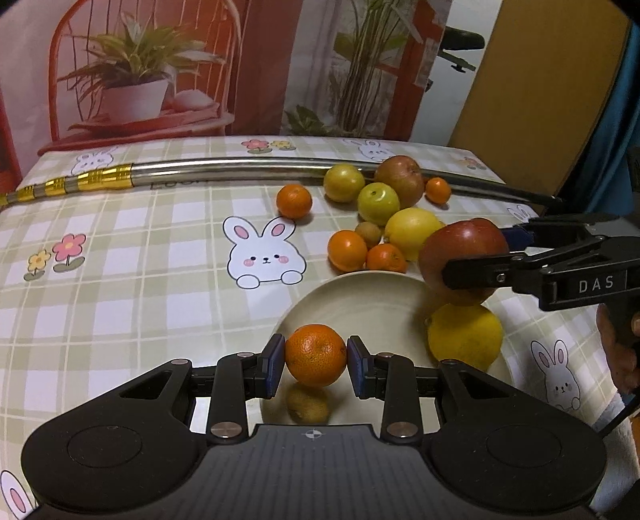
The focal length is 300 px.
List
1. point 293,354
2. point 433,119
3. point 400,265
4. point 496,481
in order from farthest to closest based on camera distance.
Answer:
1. point 433,119
2. point 400,265
3. point 293,354
4. point 496,481

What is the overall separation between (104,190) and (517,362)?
470mm

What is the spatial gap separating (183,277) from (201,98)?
0.444 m

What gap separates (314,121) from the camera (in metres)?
0.614

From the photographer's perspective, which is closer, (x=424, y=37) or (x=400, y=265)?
(x=400, y=265)

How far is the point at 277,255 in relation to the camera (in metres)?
0.257

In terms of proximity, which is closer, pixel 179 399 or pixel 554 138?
pixel 179 399

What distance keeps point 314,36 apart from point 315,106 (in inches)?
6.51

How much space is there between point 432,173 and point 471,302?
0.268 m

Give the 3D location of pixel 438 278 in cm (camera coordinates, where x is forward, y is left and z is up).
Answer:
(17.2, -7.4, -0.4)

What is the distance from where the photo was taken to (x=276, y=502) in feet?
0.130

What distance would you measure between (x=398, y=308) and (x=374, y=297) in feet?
0.073

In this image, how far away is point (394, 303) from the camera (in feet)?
0.764

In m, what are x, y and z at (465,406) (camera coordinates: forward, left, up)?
(0.065, -0.038, -0.035)

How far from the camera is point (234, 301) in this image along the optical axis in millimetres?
218

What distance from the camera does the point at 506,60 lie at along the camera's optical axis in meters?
0.415

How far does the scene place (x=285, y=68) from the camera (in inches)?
19.53

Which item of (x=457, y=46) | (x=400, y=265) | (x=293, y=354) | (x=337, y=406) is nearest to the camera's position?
(x=293, y=354)

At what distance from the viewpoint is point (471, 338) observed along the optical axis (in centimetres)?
17.2

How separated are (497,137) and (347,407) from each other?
0.641 metres

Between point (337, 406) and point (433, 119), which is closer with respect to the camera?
point (337, 406)

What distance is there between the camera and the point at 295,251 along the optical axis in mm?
264

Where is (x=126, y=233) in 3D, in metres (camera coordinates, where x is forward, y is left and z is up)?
(0.239, 0.180, 0.035)
